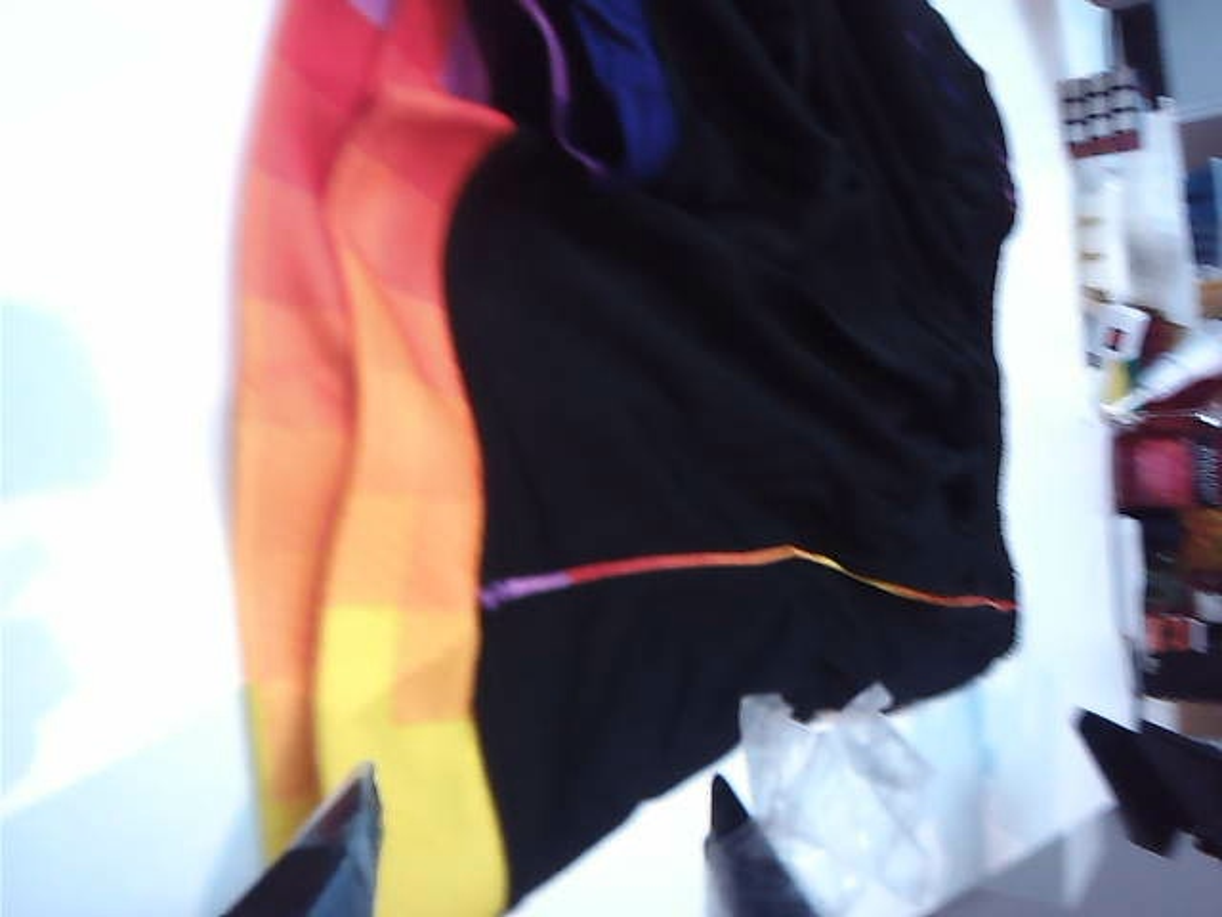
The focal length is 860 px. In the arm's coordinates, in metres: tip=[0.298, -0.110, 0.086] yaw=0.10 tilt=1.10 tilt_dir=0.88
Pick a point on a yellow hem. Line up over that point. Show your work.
Yellow hem: pixel (384, 726)
Spot straight below the gripper: (208, 742)
Error right in the image ≈ 0.027 m
Error up in the image ≈ 0.000 m
Image right, in the arm's axes = (cos(yaw), sin(yaw)) = (cos(0.10), sin(0.10)) = (0.995, 0.100)
Image up, in the arm's axes = (-sin(yaw), cos(yaw)) = (-0.100, 0.995)
Move = error right × image right + error up × image up = 0.027 × (0.995, 0.100) + 0.000 × (-0.100, 0.995) = (0.027, 0.003) m
Goal = tip + move = (0.298, -0.110) + (0.027, 0.003) = (0.325, -0.107) m
Distance to move = √(0.027² + 0.003²) = 0.027 m
Lined up already (within 0.02 m)? 0.027 ≥ 0.02, so no
